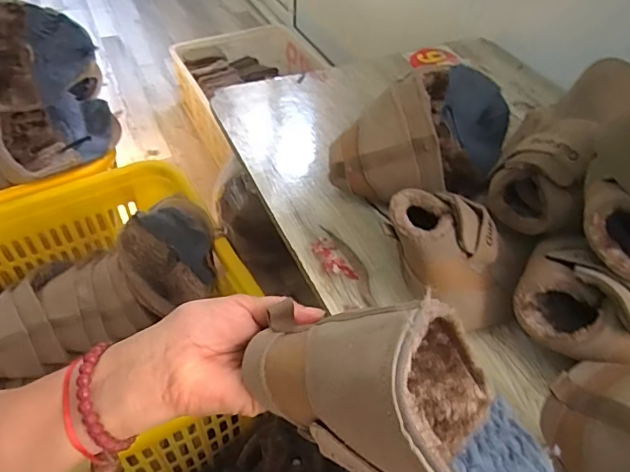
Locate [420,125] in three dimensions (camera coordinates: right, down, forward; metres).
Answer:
(0.128, -0.135, 0.601)

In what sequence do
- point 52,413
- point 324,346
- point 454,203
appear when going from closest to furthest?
point 324,346 → point 52,413 → point 454,203

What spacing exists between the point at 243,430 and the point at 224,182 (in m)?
0.543

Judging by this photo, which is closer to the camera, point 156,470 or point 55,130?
point 156,470

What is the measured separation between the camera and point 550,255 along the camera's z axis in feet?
1.732

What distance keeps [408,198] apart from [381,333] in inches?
11.73

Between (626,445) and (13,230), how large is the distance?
3.043ft

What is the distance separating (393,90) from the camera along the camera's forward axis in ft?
2.051

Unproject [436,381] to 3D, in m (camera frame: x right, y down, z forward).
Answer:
(0.089, 0.107, 0.361)

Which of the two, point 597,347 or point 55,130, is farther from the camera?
point 55,130

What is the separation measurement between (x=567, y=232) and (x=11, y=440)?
0.547 meters

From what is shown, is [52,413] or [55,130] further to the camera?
[55,130]

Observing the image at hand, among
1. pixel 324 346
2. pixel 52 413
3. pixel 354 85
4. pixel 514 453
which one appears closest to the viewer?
pixel 324 346

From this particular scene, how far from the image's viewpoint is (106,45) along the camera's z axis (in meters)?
2.247

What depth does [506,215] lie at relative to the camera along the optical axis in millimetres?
588

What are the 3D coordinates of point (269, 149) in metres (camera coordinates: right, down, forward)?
(-0.069, -0.128, 0.734)

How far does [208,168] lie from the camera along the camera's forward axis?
1.561 meters

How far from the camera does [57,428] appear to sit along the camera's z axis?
28.9cm

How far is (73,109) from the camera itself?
3.207 feet

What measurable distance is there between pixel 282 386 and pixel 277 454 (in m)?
0.571

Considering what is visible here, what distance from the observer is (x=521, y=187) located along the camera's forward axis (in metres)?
0.594

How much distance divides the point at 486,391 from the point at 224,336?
0.202 metres

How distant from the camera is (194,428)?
690mm
